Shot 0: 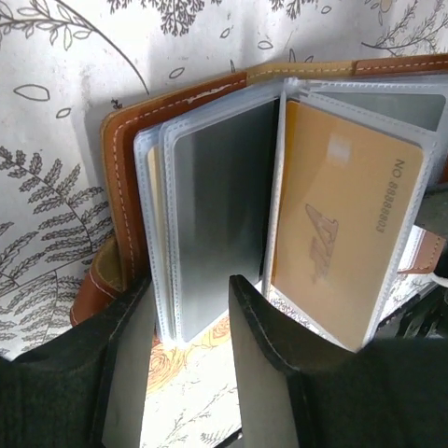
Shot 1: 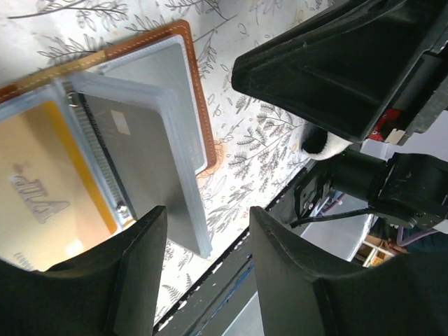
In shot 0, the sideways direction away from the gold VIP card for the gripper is left.
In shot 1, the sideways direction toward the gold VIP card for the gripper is left.
